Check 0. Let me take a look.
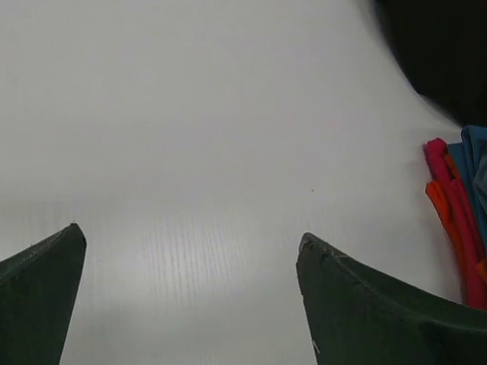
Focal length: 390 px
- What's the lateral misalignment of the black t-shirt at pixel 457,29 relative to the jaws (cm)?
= right by 27.7
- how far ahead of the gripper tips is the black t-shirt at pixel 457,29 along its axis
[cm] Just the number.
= 31.2
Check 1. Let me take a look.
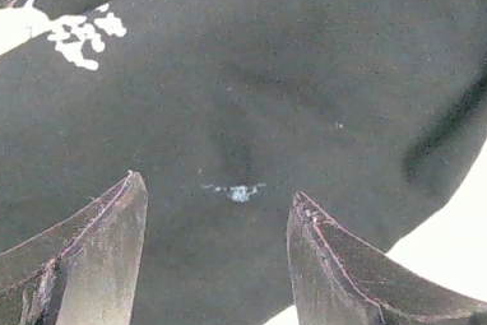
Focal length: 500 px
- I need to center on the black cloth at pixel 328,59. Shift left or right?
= right
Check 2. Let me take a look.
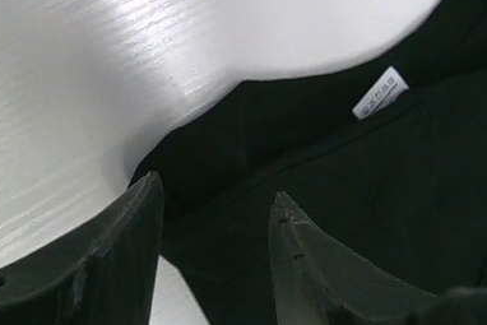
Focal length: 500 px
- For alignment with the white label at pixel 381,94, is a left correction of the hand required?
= No
